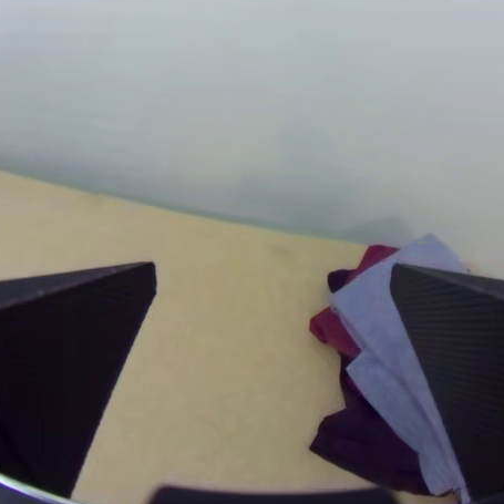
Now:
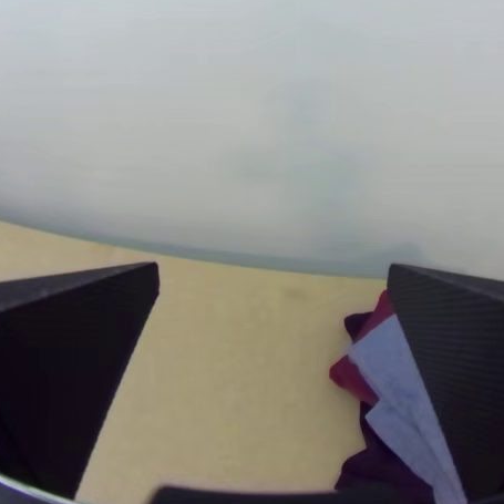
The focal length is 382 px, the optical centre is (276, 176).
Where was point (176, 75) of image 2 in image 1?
[179, 24]
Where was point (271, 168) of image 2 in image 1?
[263, 122]
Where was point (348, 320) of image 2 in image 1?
[331, 276]
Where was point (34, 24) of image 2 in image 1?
out of view
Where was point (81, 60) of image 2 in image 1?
[90, 7]
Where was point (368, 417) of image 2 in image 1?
[349, 368]
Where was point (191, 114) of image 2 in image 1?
[189, 63]
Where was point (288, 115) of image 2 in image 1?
[282, 68]
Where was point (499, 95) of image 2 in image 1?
[487, 63]
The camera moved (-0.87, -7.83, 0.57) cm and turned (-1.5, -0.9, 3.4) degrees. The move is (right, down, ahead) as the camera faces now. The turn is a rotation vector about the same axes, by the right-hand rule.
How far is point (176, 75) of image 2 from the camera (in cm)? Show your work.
Same point in image 1: (179, 24)
Lens distortion: too large to triangulate
Estimated depth ≈ 45.1 cm
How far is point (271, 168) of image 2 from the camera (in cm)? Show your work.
Same point in image 1: (263, 122)
Lens distortion: small
Corrected for the turn = (263, 122) rotated by (1.5, 0.9, -3.4) degrees = (265, 112)
Shift in y = 112 − 168 = -56 px
Pixels from centre = 112 − 176 = -64 px
Depth = (focal length × move down − pixels from centre × move ahead) / shift = (382 × (-7.83) − (-64) × 0.57) / (-56) = (-2991.06 − (-36.48)) / (-56) = -2954.58 / (-56) = 52.8 cm
